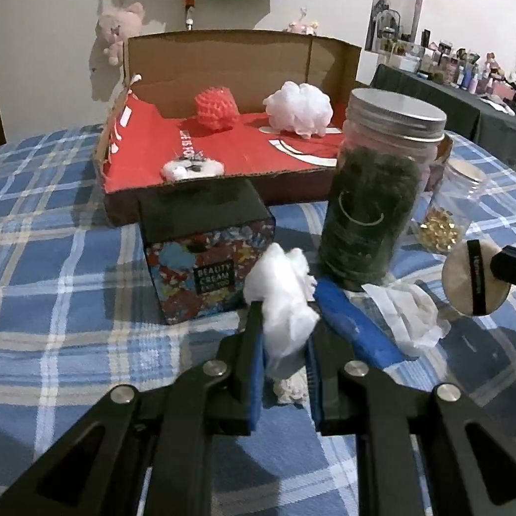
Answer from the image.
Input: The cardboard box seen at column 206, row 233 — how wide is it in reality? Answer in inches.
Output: About 2.6 in, judging by the image.
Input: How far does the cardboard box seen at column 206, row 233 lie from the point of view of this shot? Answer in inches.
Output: Depth: 5.5 in.
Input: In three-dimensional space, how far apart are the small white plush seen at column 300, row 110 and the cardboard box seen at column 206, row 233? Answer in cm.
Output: I get 29.6 cm.
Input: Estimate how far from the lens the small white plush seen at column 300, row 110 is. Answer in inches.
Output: Roughly 15.0 in.
